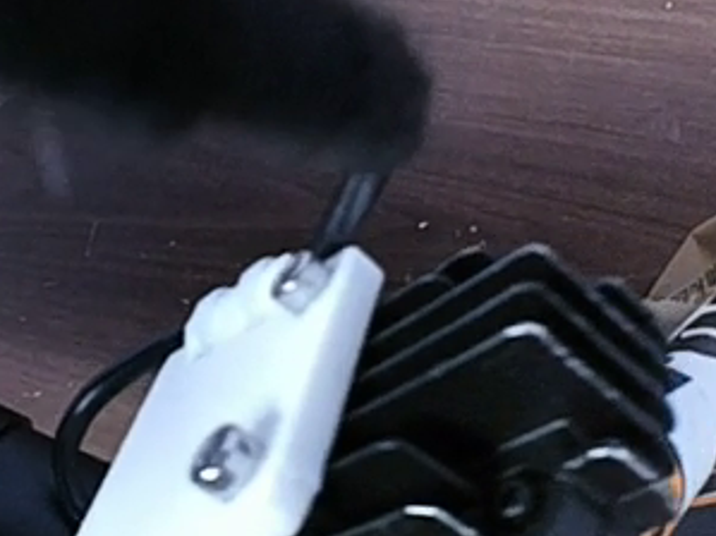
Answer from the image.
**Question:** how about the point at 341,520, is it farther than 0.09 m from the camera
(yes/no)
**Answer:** no

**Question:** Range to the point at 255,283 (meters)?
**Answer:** about 0.097 m

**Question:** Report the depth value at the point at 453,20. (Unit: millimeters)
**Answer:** about 381 mm

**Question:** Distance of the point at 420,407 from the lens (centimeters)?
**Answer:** about 6.7 cm

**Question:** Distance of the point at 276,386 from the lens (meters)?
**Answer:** about 0.076 m

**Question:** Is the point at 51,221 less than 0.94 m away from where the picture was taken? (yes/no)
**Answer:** yes

